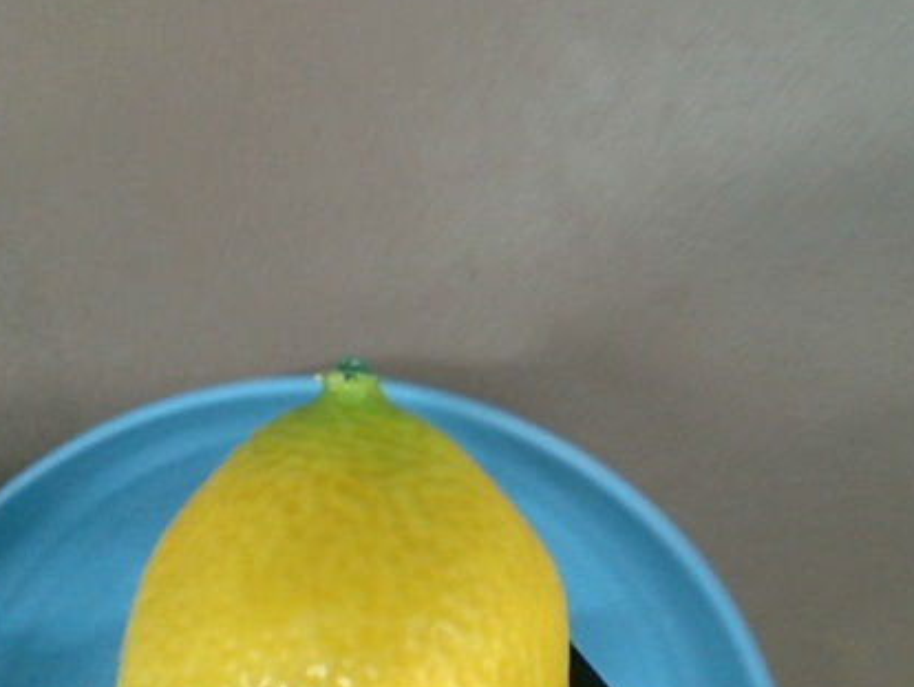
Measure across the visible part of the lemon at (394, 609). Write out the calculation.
Physical span ≈ 5.4 cm
Edge pixels: (133, 609), (566, 609)
Span in the image = 566 - 133 = 433 px
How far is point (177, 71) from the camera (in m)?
0.188
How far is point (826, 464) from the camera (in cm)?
19.6
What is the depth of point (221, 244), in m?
0.190
